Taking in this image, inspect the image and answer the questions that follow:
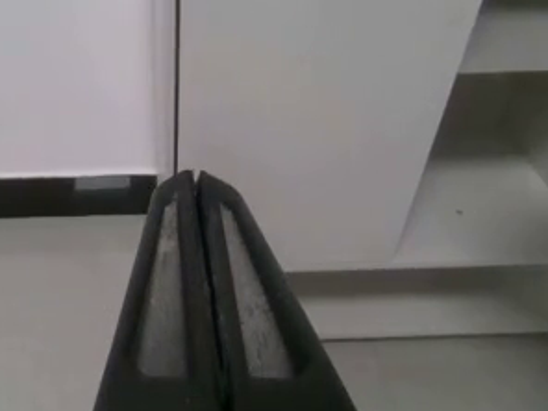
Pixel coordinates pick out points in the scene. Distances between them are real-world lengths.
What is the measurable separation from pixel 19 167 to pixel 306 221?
40.5 centimetres

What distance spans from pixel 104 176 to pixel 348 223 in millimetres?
350

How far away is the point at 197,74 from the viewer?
0.476m

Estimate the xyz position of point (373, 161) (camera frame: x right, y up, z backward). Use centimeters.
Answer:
(8.5, 3.9, -57.7)

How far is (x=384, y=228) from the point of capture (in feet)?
2.096

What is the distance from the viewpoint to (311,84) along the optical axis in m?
0.508

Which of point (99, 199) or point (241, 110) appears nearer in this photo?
point (241, 110)

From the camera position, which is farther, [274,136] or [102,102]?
[102,102]

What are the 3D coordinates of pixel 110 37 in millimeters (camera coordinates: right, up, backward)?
(-194, 199, -690)

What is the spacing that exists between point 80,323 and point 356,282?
1.123 feet

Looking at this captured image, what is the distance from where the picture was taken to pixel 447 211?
29.21 inches

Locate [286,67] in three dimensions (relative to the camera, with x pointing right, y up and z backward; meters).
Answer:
(0.006, 0.110, -0.492)

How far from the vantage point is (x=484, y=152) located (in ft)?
2.714

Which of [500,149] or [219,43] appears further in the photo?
[500,149]

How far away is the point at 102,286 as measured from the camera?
74.4 cm

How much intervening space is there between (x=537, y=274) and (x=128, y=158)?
53.3 cm

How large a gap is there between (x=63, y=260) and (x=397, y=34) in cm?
49.8

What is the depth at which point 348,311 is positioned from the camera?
76.3 centimetres

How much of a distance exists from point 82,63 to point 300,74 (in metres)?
0.327

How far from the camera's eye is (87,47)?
2.261ft

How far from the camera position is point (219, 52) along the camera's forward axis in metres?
0.470
